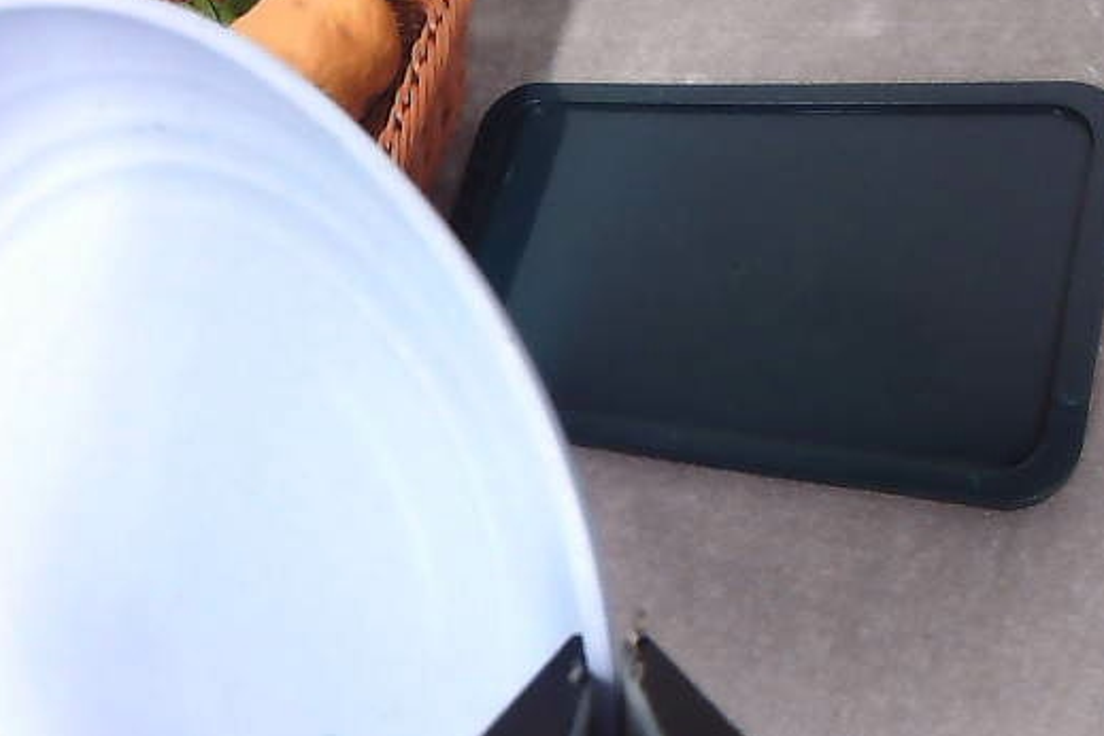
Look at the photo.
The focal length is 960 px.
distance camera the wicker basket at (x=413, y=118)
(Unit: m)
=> 0.379 meters
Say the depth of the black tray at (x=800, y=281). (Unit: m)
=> 0.369 meters
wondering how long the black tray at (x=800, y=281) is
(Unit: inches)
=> 10.4 inches
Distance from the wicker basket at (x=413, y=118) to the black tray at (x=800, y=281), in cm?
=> 16.5 centimeters
